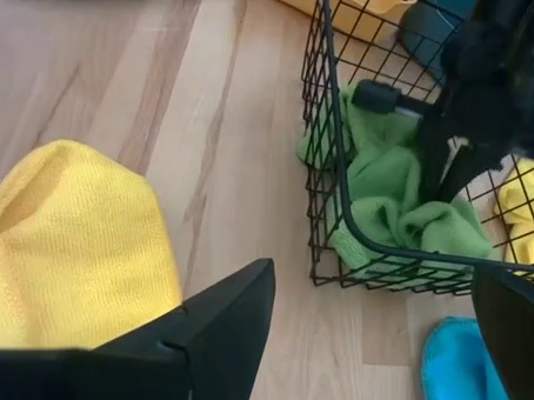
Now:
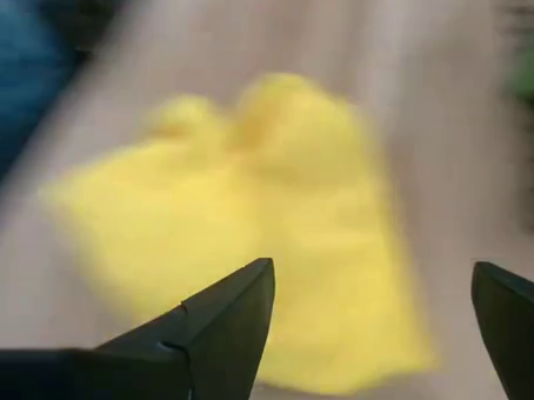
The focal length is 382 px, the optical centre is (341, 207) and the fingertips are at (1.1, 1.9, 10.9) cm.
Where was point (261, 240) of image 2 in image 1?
[33, 323]
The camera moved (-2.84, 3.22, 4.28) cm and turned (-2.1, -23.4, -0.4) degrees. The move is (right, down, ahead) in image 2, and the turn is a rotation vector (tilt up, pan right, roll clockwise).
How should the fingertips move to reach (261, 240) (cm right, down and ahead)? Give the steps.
Same point in image 1: (33, 323)
Lens distortion: small
Corrected for the turn = (33, 323) rotated by (2.1, 23.4, 0.4) degrees = (236, 286)
Parallax in y = 286 - 240 = 46 px
Pixels from centre = 286 - 207 = 79 px
Depth = (focal length · move down - pixels from centre · move ahead) / parallax = (382 · 3.22 - 79 · 4.28) / 46 = (1230.04 - 338.12) / 46 = 891.92 / 46 = 19.4 cm
Right of the camera = (x - centre x) · depth / focal length = (261 - 341) · 19.4 / 382 = -4.1 cm
Down from the camera = (y - centre y) · depth / focal length = (240 - 207) · 19.4 / 382 = 1.7 cm
From the fingertips = (right, down, depth) - fingertips = (-4.1, 1.7, 19.4) - (1.1, 1.9, 10.9) = (-5.2, -0.2, 8.5) cm
Between the fingers? no
